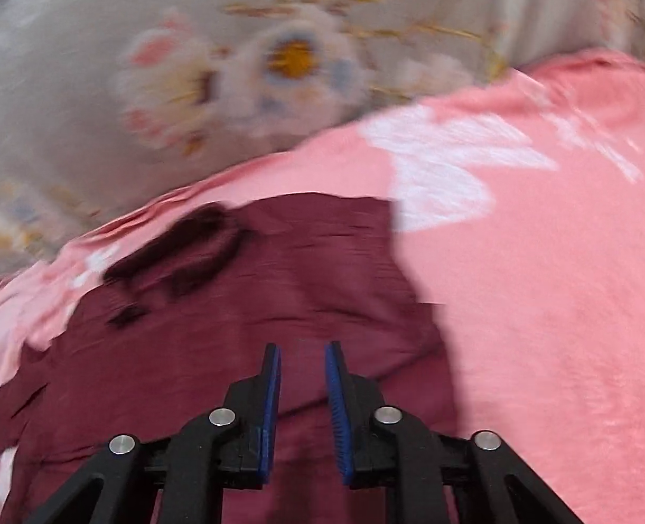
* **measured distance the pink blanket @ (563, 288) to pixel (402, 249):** 5 in
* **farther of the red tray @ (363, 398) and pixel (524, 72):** no red tray in view
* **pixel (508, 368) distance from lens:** 6 in
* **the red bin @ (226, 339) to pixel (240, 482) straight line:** red bin not visible
